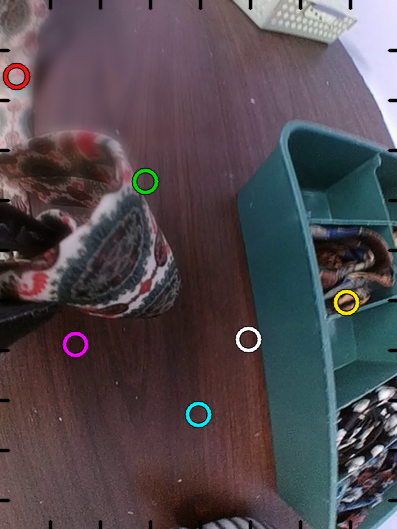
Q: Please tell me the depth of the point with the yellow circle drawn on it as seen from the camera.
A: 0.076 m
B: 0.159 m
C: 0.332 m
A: B: 0.159 m
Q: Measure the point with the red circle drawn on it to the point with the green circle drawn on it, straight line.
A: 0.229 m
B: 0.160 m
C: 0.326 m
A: B: 0.160 m
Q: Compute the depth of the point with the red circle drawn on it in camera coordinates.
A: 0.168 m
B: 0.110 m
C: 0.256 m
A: A: 0.168 m
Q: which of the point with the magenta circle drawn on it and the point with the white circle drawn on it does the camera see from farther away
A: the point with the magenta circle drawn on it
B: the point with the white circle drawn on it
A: B: the point with the white circle drawn on it
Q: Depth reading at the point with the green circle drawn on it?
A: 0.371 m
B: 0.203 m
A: B: 0.203 m
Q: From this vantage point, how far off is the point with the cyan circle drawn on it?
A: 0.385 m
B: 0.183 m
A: B: 0.183 m
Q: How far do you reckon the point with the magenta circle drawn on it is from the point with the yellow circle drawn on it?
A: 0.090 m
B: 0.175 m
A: B: 0.175 m
